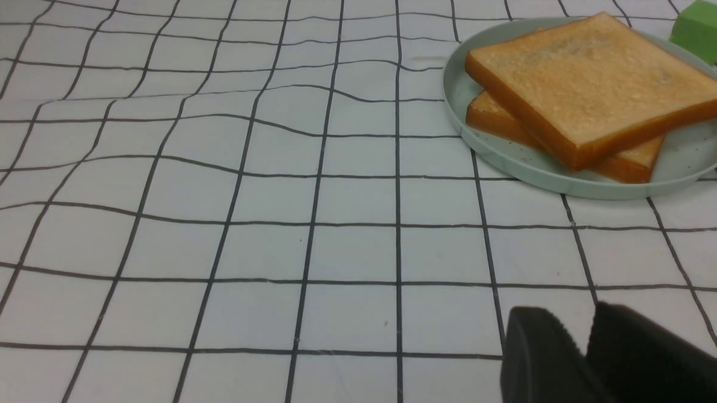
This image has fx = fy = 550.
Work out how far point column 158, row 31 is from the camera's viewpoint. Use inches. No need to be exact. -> Roughly 18 in
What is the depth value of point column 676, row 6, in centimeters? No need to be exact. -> Roughly 52 cm
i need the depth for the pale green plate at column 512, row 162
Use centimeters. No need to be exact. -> Roughly 32 cm
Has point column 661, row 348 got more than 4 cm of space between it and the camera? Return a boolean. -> True
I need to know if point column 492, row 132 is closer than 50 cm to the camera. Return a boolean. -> True
